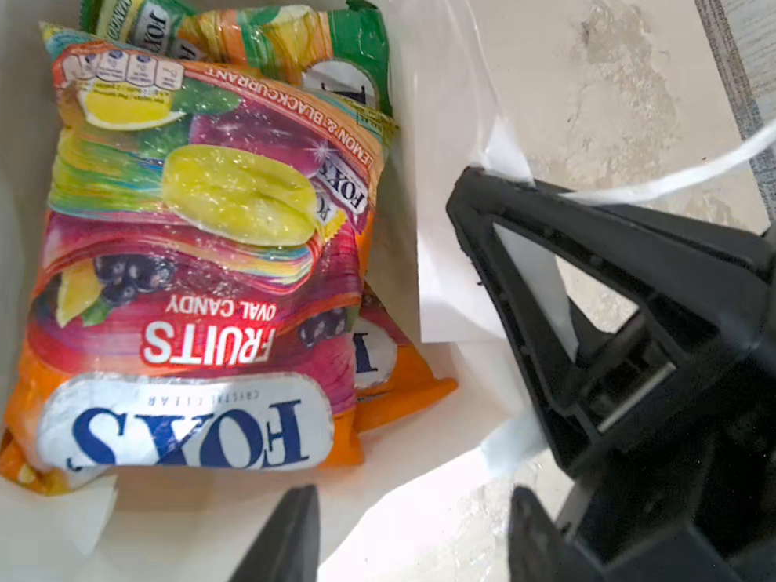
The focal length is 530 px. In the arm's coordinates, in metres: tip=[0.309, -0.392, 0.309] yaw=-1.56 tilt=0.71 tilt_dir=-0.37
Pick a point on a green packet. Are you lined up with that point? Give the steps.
Green packet: pixel (326, 50)
Going straight down, the gripper lands at: (321, 422)
Offset right in the picture ≈ -0.001 m
Offset up in the picture ≈ 0.131 m
Picture right, in the arm's axes = (cos(yaw), sin(yaw)) = (cos(-1.56), sin(-1.56)) = (0.011, -1.000)
Picture up, in the arm's axes = (-sin(yaw), cos(yaw)) = (1.000, 0.011)
Move = offset right * picture right + offset up * picture up = -0.001 * (0.011, -1.000) + 0.131 * (1.000, 0.011) = (0.131, 0.002) m
Target = tip + move = (0.309, -0.392) + (0.131, 0.002) = (0.440, -0.390) m
Distance to move = sqrt(0.131^2 + 0.002^2) = 0.131 m
Lined up (within 0.02 m)? 0.131 >= 0.02, so no
